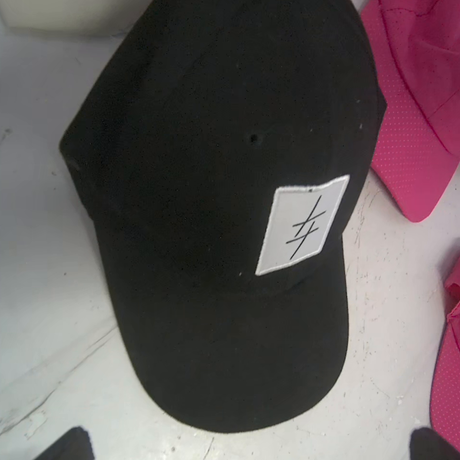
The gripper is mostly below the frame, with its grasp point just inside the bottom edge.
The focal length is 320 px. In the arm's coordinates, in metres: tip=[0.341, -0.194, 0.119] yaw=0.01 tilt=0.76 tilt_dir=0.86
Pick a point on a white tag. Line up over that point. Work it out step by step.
White tag: pixel (304, 206)
Spot straight below the gripper: (161, 375)
Gap right in the image ≈ 0.046 m
Gap up in the image ≈ 0.080 m
Image right, in the arm's axes = (cos(yaw), sin(yaw)) = (cos(0.01), sin(0.01)) = (1.000, 0.010)
Image up, in the arm's axes = (-sin(yaw), cos(yaw)) = (-0.010, 1.000)
Move = gap right * image right + gap up * image up = 0.046 * (1.000, 0.010) + 0.080 * (-0.010, 1.000) = (0.045, 0.080) m
Goal = tip + move = (0.341, -0.194) + (0.045, 0.080) = (0.386, -0.114) m
Length of the move = sqrt(0.045^2 + 0.080^2) = 0.092 m
Lined up before moving (within 0.02 m)? 0.092 >= 0.02, so no
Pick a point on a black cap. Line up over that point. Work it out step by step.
Black cap: pixel (218, 143)
Spot straight below the gripper: (161, 375)
Gap right in the image ≈ -0.001 m
Gap up in the image ≈ 0.096 m
Image right, in the arm's axes = (cos(yaw), sin(yaw)) = (cos(0.01), sin(0.01)) = (1.000, 0.010)
Image up, in the arm's axes = (-sin(yaw), cos(yaw)) = (-0.010, 1.000)
Move = gap right * image right + gap up * image up = -0.001 * (1.000, 0.010) + 0.096 * (-0.010, 1.000) = (-0.002, 0.096) m
Goal = tip + move = (0.341, -0.194) + (-0.002, 0.096) = (0.339, -0.098) m
Length of the move = sqrt((-0.002)^2 + 0.096^2) = 0.096 m
Lined up before moving (within 0.02 m)? 0.096 >= 0.02, so no
